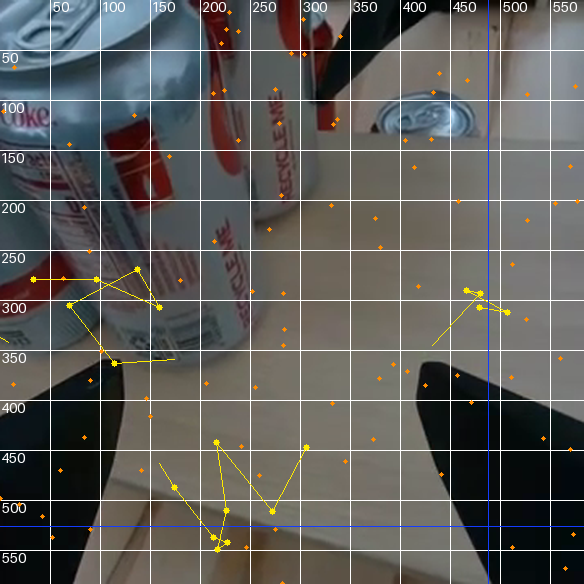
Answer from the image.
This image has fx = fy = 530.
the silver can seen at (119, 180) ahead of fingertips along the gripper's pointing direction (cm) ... 3.2
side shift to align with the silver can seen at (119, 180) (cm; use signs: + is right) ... -3.6
